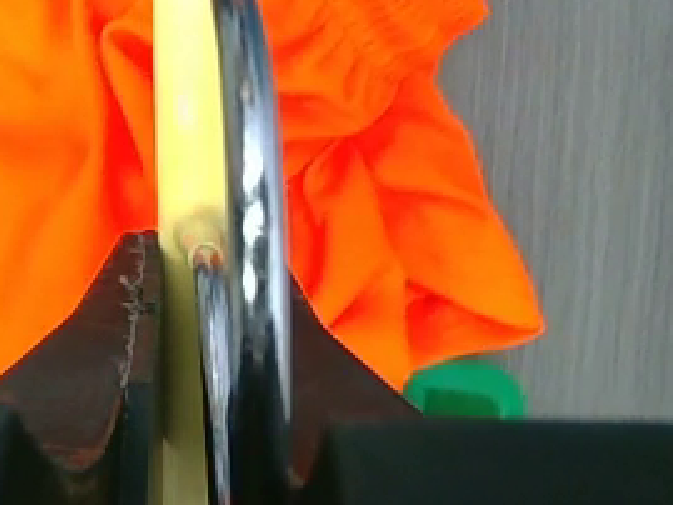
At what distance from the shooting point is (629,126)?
1.510 feet

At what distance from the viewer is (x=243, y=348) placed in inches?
4.00

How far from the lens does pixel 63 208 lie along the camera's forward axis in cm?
31.4

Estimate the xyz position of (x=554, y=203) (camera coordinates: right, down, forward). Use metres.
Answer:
(0.097, -0.023, 0.454)

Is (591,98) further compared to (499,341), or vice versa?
(591,98)

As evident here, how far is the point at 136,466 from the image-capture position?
85mm

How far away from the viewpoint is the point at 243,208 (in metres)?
0.106

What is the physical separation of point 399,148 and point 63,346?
0.291 metres

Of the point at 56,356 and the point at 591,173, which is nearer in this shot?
the point at 56,356

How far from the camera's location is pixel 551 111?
0.447 m

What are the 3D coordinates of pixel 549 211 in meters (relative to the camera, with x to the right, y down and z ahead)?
(0.094, -0.019, 0.454)

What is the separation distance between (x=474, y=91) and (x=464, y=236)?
7.6 cm

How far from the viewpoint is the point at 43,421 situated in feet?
0.264

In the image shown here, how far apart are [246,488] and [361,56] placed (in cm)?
26.4

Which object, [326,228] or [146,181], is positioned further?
[326,228]

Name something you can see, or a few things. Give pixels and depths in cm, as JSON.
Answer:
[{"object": "metal hook", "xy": [243, 178], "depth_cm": 10.6}, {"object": "shorts", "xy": [411, 81], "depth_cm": 38.7}]

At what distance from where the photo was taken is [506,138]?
0.442m

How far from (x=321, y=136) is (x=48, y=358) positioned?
26.3 cm
